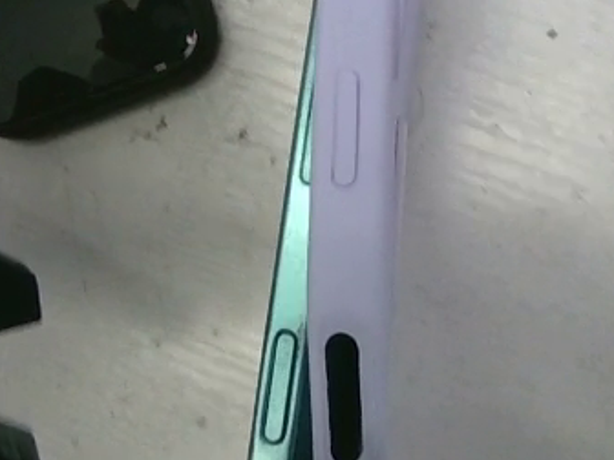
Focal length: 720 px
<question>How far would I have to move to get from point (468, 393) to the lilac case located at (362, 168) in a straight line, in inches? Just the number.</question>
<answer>3.8</answer>
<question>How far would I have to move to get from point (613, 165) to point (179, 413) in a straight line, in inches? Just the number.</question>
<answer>5.0</answer>
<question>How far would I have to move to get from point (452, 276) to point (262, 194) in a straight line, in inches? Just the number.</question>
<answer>2.0</answer>
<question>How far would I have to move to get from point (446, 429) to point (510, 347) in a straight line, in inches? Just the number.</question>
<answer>1.1</answer>
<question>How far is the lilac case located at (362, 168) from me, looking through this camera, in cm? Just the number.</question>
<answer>9.9</answer>
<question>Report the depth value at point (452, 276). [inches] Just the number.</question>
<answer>6.7</answer>
